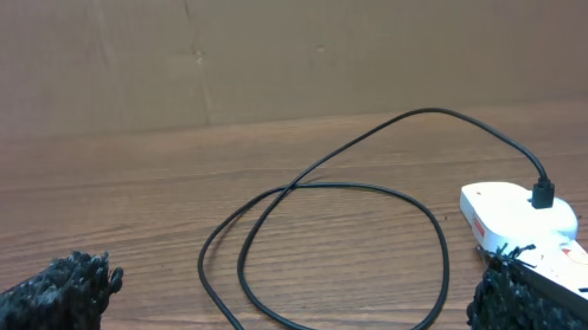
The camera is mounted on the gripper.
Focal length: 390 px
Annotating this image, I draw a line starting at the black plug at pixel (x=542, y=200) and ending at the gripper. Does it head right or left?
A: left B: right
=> A
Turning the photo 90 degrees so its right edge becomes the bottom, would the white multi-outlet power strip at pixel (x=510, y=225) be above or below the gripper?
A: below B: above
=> A
